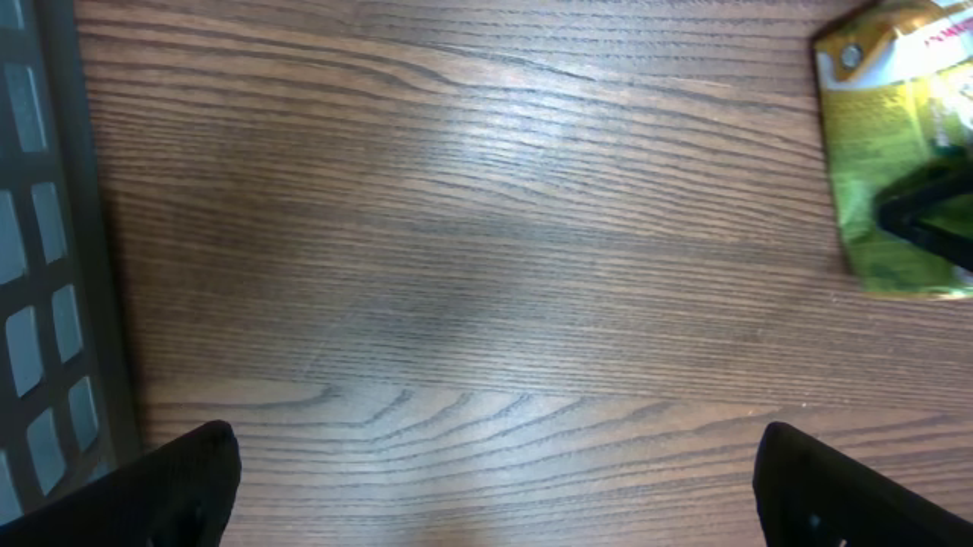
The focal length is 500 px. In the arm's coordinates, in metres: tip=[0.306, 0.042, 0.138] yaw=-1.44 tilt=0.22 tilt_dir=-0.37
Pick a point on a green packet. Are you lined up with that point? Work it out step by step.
Green packet: pixel (893, 55)
Where the gripper would land: (454, 265)
Offset right in the picture ≈ 0.186 m
Offset up in the picture ≈ 0.095 m
Picture right, in the arm's axes = (cos(yaw), sin(yaw)) = (cos(-1.44), sin(-1.44)) = (0.130, -0.991)
Picture up, in the arm's axes = (-sin(yaw), cos(yaw)) = (0.991, 0.130)
Move = offset right · picture right + offset up · picture up = 0.186 · (0.130, -0.991) + 0.095 · (0.991, 0.130) = (0.118, -0.172) m
Goal = tip + move = (0.306, 0.042) + (0.118, -0.172) = (0.424, -0.130) m
Distance to move = √(0.118² + (-0.172)²) = 0.209 m
Lined up (within 0.02 m)? 0.209 ≥ 0.02, so no
